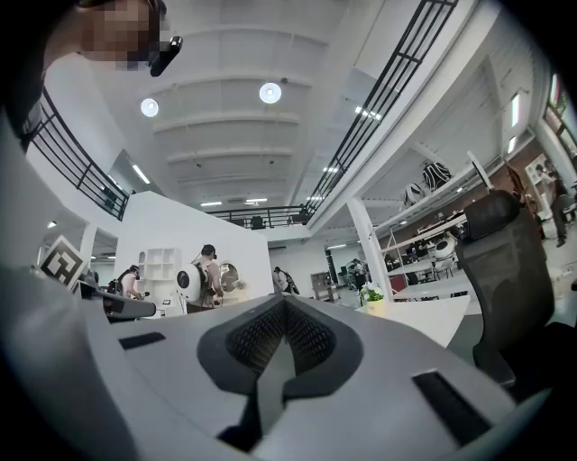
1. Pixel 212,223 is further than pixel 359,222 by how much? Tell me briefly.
Roughly 0.39 meters farther from the camera.
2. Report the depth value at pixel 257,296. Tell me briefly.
Depth: 2.40 meters.
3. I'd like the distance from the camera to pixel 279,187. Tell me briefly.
Maybe 7.82 meters.
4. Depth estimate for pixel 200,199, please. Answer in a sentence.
Pixel 200,199 sits about 7.33 meters away.
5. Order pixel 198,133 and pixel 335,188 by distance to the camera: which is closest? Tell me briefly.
Should be pixel 335,188.
